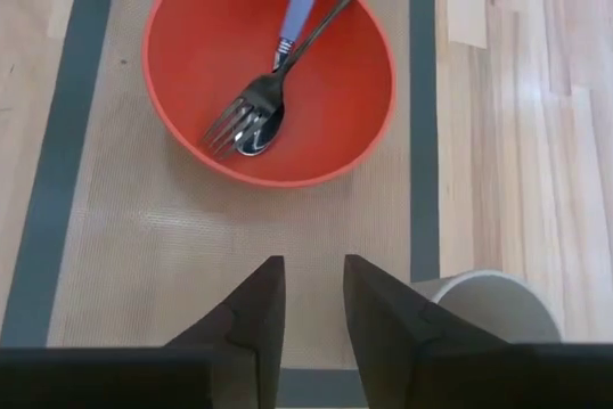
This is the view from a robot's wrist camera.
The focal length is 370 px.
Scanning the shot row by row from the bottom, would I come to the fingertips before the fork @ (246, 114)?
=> Yes.
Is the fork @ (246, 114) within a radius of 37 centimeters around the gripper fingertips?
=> Yes.
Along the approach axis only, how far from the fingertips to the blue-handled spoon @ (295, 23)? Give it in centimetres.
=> 16.9 centimeters.
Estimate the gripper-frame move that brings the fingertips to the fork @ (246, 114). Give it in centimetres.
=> Left by 3.5 centimeters, up by 2.6 centimeters, forward by 15.8 centimeters.
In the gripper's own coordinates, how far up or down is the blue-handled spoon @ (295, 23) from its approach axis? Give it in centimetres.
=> Up by 8.3 centimeters.
